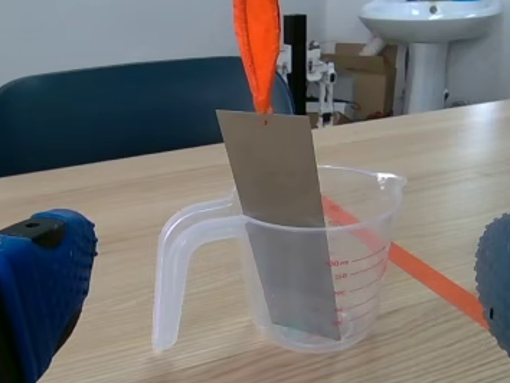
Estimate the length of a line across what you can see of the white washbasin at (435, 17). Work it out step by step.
Actual span ≈ 50.0 cm
Edges: (360, 19), (496, 17)
Apparent span = sqrt((496 - 360)^2 + (19 - 17)^2) = 136 px
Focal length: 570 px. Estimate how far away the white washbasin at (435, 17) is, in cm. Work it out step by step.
Depth = focal length * actual span / apparent span = 570 * 50.0 / 136 = 209.6 cm
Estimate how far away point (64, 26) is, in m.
1.271
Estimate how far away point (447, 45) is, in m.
2.335
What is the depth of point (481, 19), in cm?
208.7
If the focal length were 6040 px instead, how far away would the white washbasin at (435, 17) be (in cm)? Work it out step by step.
Depth = focal length * actual span / apparent span = 6040 * 50.0 / 136 = 2220.6 cm
